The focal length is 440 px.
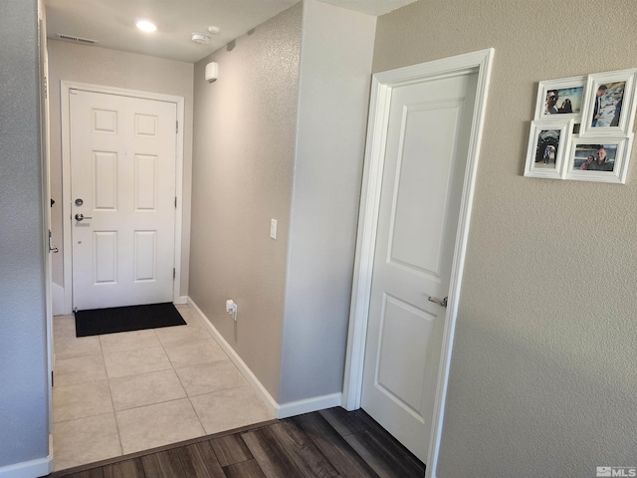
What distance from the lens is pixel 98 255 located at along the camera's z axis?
3984 mm

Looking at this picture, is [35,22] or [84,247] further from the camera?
[84,247]

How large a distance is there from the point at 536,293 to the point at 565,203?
0.34 meters

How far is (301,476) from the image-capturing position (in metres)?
2.16

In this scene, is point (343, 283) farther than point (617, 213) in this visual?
Yes

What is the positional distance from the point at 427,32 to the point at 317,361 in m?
1.90

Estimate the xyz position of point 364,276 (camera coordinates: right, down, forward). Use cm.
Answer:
(27, 22, 260)

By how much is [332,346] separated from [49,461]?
1.54 metres

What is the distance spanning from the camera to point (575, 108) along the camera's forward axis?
1.48 m

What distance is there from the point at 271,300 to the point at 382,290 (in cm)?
67

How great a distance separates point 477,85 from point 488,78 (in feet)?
0.28

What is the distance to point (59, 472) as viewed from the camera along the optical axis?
206 centimetres

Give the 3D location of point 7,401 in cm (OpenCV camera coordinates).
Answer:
(-136, 71, 192)

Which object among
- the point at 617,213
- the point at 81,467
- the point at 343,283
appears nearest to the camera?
the point at 617,213

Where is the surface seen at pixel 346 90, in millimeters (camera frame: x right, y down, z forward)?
(157, -823, 2426)

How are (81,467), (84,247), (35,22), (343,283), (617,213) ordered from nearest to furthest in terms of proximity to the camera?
(617,213), (35,22), (81,467), (343,283), (84,247)

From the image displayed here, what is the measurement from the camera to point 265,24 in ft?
8.78

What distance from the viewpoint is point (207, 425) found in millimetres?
2504

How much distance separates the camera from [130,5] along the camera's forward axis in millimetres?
2570

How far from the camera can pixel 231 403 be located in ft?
8.96

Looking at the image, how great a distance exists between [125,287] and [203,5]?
2713 millimetres

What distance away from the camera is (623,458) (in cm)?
137

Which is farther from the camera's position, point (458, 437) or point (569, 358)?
point (458, 437)
